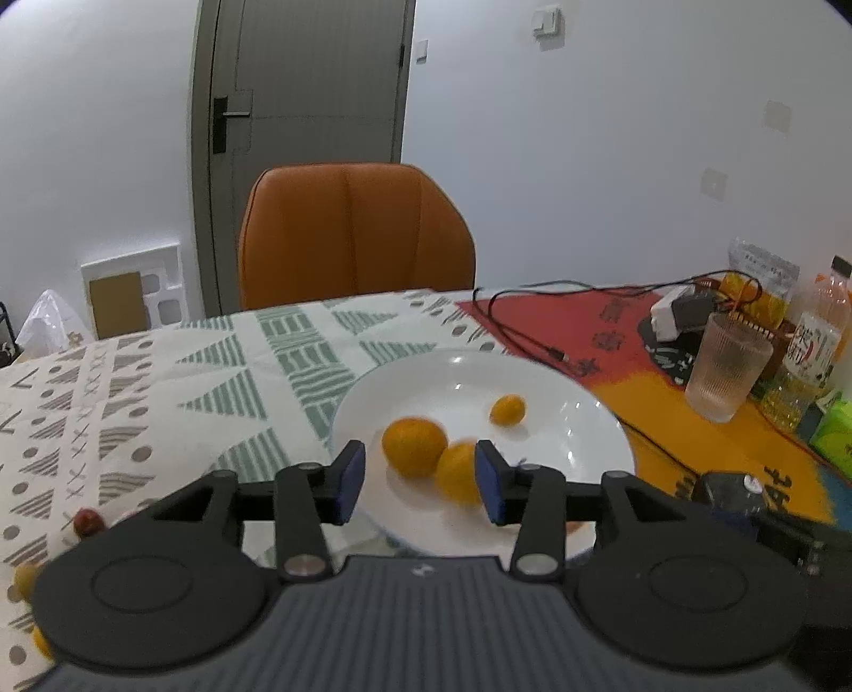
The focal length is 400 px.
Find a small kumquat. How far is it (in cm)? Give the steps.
Position in the image: (507, 409)
Endpoints: (490, 411), (526, 411)
Size in pixels = 526 − 490 = 36 px
Real size ≈ 2.7 cm
Distance from the camera = focal length × real size ÷ size in pixels = 400 × 2.7 ÷ 36 = 30.0 cm
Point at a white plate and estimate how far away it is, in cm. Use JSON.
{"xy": [575, 405], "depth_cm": 29.5}
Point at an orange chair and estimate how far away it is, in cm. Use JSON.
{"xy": [354, 235], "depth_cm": 73.7}
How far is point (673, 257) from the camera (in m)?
0.67
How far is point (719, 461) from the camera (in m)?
0.30
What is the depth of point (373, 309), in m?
0.47
